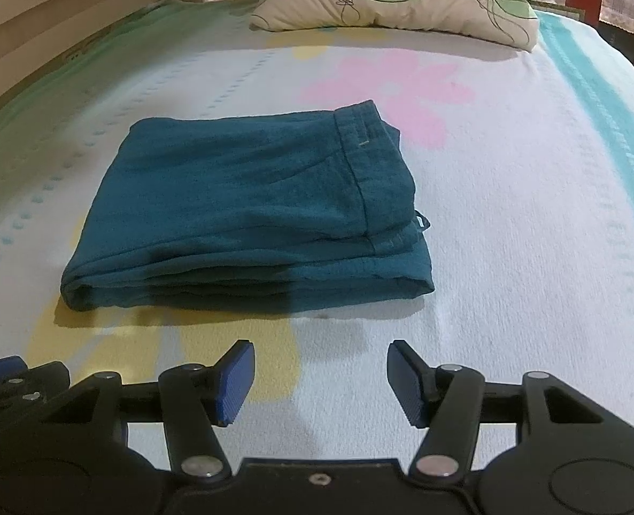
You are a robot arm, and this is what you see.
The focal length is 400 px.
The bed at (531, 228) — depth (mm)? Return JSON.
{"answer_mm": 330}

what depth is the spot at pixel (271, 95) at
I need it in mm. Return JSON.
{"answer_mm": 522}

Please tell me the depth of the spot at pixel (565, 364) as seen from the camera. I need it in mm. Return JSON.
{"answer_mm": 244}

How far is the spot at pixel (420, 172) from where the picture was taken (mm)? Return JSON.
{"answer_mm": 392}

How far off is the spot at pixel (596, 136) from whoever took this picture (mm)? Return JSON.
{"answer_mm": 429}

Estimate the distance from the camera to the spot at pixel (265, 228). I need it in mm. Return JSON.
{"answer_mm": 277}

